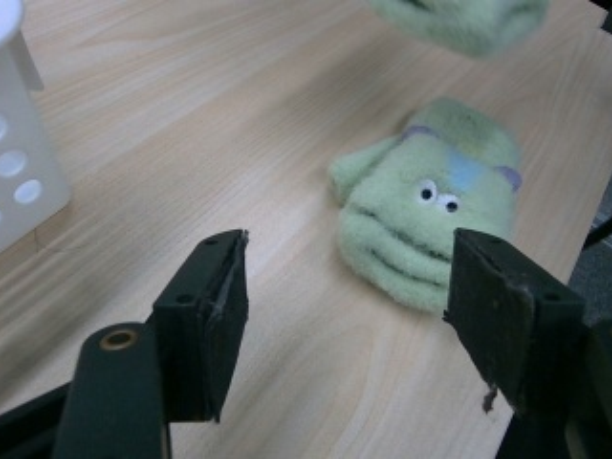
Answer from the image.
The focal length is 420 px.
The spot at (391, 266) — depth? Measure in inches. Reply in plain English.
Maybe 6 inches.
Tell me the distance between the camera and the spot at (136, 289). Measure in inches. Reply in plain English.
Somewhere near 6 inches.
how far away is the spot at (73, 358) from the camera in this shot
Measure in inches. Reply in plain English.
5 inches.
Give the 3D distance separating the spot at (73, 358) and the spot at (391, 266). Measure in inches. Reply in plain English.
Best guess: 5 inches.
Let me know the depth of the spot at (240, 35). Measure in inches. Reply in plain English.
10 inches or so.
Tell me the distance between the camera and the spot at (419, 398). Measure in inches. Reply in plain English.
The spot at (419, 398) sits about 6 inches away.
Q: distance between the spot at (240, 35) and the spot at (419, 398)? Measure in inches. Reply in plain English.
I'd say 8 inches.
